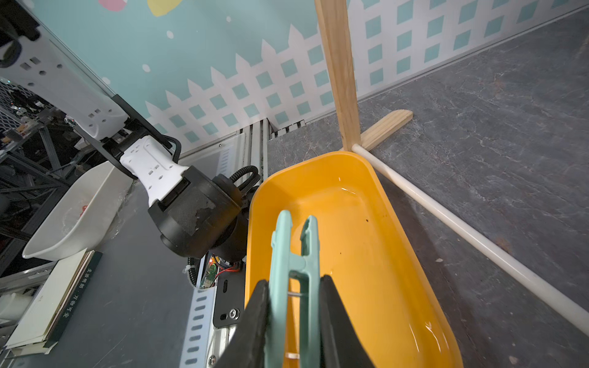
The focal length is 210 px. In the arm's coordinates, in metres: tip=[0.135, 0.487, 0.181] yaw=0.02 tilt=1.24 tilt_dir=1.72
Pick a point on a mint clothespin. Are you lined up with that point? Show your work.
Mint clothespin: pixel (280, 242)
Spot straight below the gripper: (291, 295)
Gap right in the picture ≈ 0.002 m
Gap up in the picture ≈ 0.015 m
Picture right, in the arm's axes = (cos(yaw), sin(yaw)) = (cos(0.02), sin(0.02)) = (1.000, 0.020)
Picture up, in the arm's axes = (-sin(yaw), cos(yaw)) = (-0.020, 1.000)
Move = gap right × picture right + gap up × picture up = 0.002 × (1.000, 0.020) + 0.015 × (-0.020, 1.000) = (0.002, 0.015) m
New position = tip + move = (0.135, 0.487) + (0.002, 0.015) = (0.137, 0.502) m
Length of the move = √(0.002² + 0.015²) = 0.015 m
Lined up (within 0.02 m)? 0.015 < 0.02, so yes
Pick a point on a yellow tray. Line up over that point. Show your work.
Yellow tray: pixel (366, 238)
Spot straight below the gripper: (291, 295)
Gap right in the picture ≈ 0.042 m
Gap up in the picture ≈ 0.098 m
Picture right, in the arm's axes = (cos(yaw), sin(yaw)) = (cos(0.02), sin(0.02)) = (1.000, 0.020)
Picture up, in the arm's axes = (-sin(yaw), cos(yaw)) = (-0.020, 1.000)
Move = gap right × picture right + gap up × picture up = 0.042 × (1.000, 0.020) + 0.098 × (-0.020, 1.000) = (0.040, 0.099) m
New position = tip + move = (0.135, 0.487) + (0.040, 0.099) = (0.175, 0.586) m
Length of the move = √(0.040² + 0.099²) = 0.107 m
Lined up before moving (within 0.02 m)? 0.107 ≥ 0.02, so no
